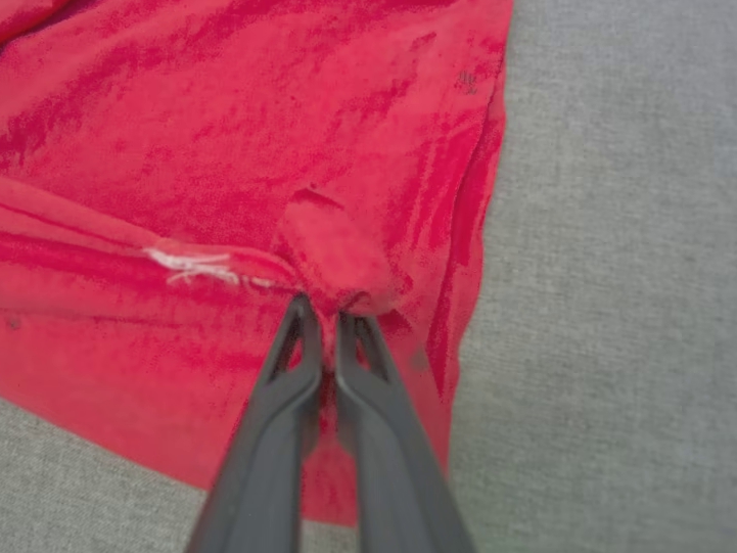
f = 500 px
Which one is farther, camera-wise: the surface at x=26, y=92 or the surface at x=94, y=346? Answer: The surface at x=26, y=92
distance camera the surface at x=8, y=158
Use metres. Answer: 0.189 m
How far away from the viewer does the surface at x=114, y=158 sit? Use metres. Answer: 0.188 m
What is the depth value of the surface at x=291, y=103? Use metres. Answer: 0.197 m
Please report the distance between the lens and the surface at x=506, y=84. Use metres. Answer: 0.208 m
